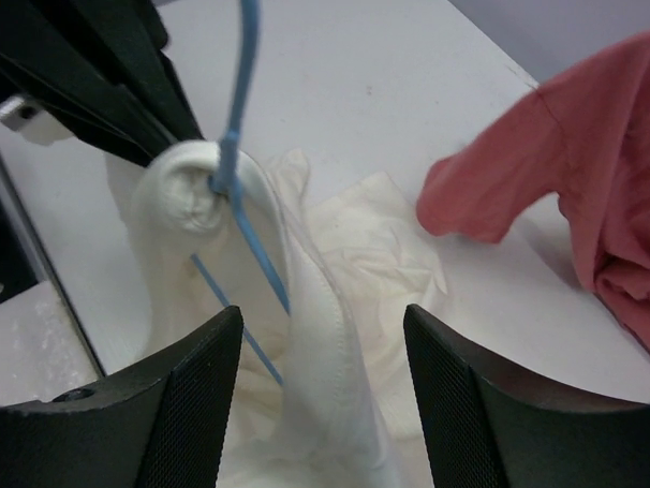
Given point (433,381) and the t-shirt near (335,343), return the one closer to the camera.
A. point (433,381)
B. the t-shirt near (335,343)
Answer: A.
Need the farther of point (640,354) and point (297,61) from the camera.
A. point (297,61)
B. point (640,354)
Answer: A.
Compute the depth of point (315,26) in camera coordinates.
A. 42.4 inches
B. 25.9 inches
C. 113.0 inches
D. 69.2 inches
Answer: B.
Point (496,230) and point (352,179): which is further from the camera?
A. point (496,230)
B. point (352,179)
Answer: B.
